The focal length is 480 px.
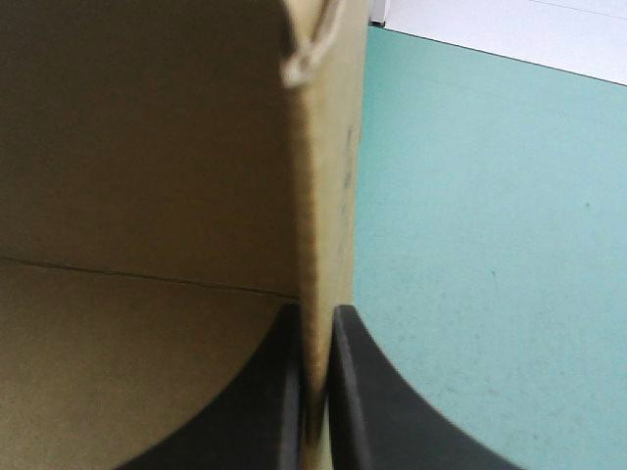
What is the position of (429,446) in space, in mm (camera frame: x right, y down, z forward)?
(16, 31, 65)

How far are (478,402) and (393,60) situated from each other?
0.283 metres

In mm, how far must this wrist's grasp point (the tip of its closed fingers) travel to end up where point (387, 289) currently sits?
167

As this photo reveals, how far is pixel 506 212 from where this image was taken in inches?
12.53

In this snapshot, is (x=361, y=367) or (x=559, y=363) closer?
(x=361, y=367)

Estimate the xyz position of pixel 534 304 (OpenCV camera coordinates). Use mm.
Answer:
(127, 53, 279)

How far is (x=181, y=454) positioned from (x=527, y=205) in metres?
0.307

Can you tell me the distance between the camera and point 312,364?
9.4cm

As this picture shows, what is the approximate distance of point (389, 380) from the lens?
0.085 m

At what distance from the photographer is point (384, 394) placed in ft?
0.262

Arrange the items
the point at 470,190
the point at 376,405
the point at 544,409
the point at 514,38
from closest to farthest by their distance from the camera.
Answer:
1. the point at 376,405
2. the point at 544,409
3. the point at 470,190
4. the point at 514,38

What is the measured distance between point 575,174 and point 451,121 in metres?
0.093

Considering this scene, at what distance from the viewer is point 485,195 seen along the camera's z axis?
1.073ft

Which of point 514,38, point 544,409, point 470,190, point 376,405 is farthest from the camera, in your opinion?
point 514,38

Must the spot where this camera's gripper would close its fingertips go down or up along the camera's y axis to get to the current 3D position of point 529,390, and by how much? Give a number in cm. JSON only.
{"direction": "down", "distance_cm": 5.9}

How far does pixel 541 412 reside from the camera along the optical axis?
9.59 inches

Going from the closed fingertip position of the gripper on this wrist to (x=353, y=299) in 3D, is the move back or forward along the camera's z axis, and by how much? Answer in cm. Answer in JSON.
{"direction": "forward", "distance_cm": 15.4}

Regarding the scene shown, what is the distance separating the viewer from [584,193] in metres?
0.329

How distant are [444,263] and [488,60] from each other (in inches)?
8.45

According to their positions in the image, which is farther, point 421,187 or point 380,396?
point 421,187

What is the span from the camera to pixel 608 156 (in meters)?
0.350

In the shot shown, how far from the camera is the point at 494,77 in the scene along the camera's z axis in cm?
40.3

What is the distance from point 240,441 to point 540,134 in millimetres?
358

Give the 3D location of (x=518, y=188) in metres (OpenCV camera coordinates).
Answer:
(0.140, -0.016, 0.331)

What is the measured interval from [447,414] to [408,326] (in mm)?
48

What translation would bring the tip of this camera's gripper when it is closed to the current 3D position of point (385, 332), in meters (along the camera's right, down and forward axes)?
(0.039, 0.034, 0.145)

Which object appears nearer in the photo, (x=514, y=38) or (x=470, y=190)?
(x=470, y=190)
